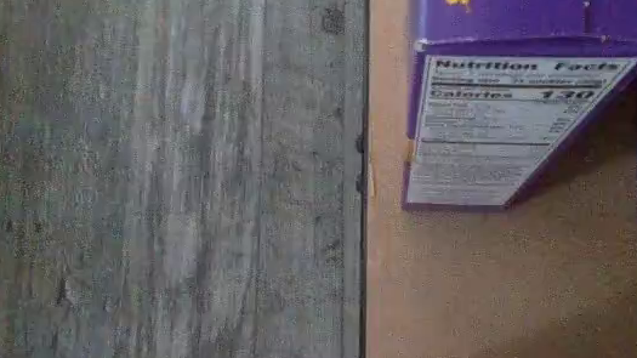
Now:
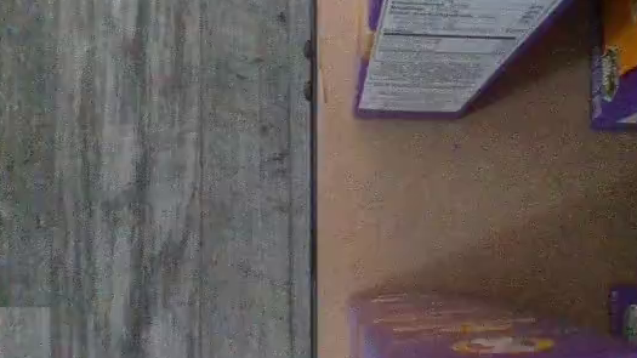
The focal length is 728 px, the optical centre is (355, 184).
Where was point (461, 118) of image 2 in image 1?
[507, 210]
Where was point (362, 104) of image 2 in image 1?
[408, 199]
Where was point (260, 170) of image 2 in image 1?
[314, 258]
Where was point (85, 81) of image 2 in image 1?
[153, 175]
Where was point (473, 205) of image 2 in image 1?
[522, 298]
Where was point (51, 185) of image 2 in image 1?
[118, 272]
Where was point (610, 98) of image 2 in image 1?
out of view
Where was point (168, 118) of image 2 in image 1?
[228, 208]
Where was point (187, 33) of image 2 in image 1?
[248, 129]
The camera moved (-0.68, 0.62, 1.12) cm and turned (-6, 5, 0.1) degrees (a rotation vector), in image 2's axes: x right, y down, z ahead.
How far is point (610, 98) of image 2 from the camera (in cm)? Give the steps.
Match in image 1: out of view, so can't triangulate
Estimated depth ≈ 30.2 cm
